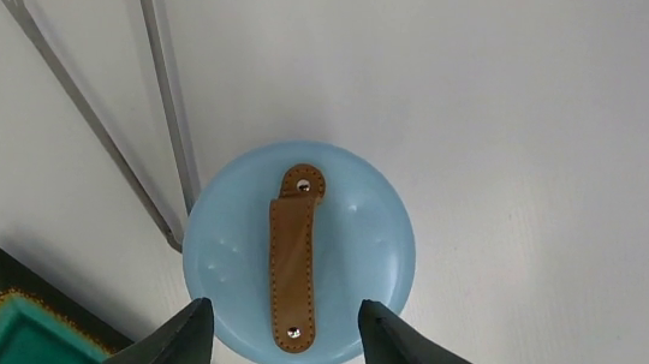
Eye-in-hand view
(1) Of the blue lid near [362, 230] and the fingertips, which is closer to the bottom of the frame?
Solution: the fingertips
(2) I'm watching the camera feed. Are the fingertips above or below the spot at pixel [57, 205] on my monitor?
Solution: below
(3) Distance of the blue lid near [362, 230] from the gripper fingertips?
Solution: about 73 millimetres
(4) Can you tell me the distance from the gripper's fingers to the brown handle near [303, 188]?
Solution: about 73 millimetres
